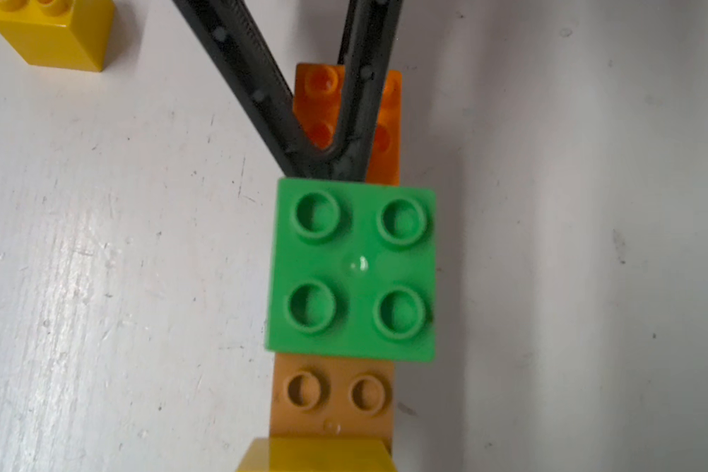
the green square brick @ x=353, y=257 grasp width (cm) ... 3
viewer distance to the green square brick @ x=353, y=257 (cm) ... 10
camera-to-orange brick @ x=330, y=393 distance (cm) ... 11
